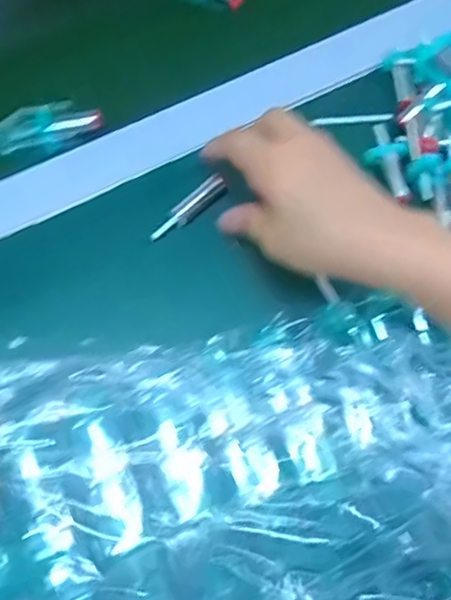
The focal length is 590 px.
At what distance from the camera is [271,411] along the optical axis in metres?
0.366

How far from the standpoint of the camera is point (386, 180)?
1.423 feet

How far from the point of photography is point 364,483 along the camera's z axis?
34.8cm

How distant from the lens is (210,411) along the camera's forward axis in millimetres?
369

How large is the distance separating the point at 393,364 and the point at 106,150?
505mm

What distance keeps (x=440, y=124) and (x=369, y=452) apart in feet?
0.780

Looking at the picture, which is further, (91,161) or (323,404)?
(91,161)

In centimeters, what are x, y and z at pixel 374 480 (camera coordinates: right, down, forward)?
(8.9, 10.8, 34.7)

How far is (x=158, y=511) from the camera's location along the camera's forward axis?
34.7cm

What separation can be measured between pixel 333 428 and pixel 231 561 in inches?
3.88

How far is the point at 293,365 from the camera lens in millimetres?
374

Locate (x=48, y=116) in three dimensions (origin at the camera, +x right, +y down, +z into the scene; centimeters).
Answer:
(-13.2, -13.8, 44.4)

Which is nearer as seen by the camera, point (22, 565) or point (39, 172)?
point (22, 565)

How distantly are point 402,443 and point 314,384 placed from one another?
0.062 m

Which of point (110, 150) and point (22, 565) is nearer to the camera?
point (22, 565)

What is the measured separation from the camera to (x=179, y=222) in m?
0.419

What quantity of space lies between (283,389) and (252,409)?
0.077ft

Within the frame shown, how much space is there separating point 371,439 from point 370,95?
268 millimetres

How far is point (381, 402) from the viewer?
0.360 metres

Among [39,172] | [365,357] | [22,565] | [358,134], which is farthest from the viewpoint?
[39,172]

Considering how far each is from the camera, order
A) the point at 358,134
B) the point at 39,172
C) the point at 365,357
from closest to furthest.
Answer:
1. the point at 365,357
2. the point at 358,134
3. the point at 39,172

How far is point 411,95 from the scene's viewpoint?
1.481ft

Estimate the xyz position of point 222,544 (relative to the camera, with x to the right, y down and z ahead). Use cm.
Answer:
(-0.2, 14.3, 33.9)
